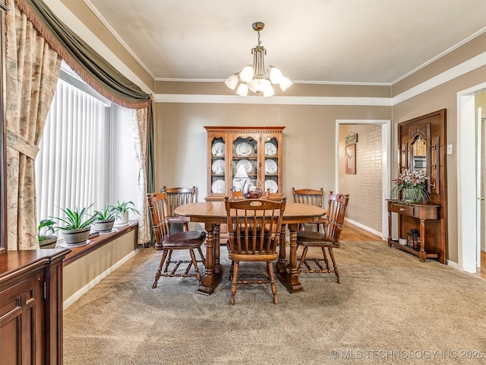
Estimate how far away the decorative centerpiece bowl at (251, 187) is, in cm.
260.7
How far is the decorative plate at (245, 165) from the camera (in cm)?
408.6
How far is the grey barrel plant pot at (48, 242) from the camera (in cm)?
192.9
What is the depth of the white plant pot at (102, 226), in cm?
280.7
